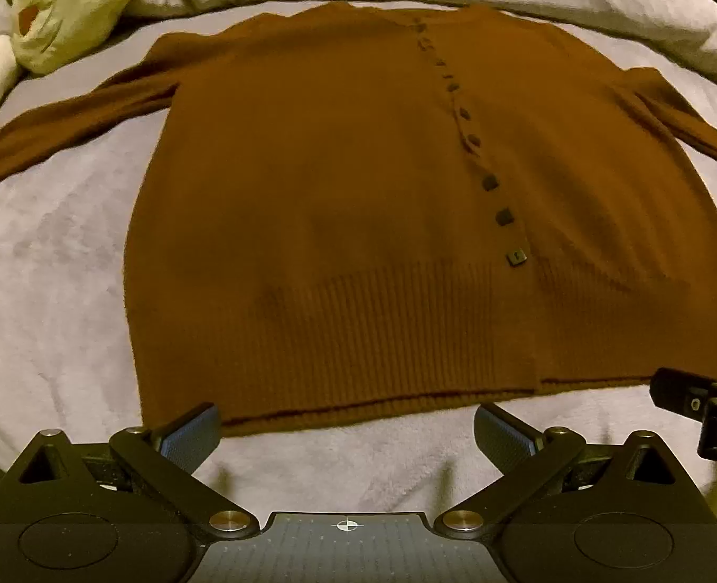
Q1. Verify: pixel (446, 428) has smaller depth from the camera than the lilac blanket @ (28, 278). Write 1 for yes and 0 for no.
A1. 1

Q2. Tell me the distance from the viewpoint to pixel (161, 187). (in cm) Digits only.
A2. 24.2

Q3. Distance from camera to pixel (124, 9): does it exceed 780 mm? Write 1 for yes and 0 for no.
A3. 0

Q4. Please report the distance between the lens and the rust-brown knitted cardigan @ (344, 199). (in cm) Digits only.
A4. 23.7

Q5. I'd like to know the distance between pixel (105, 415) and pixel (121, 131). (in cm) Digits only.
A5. 26.1

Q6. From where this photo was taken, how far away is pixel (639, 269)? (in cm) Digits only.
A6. 20.7

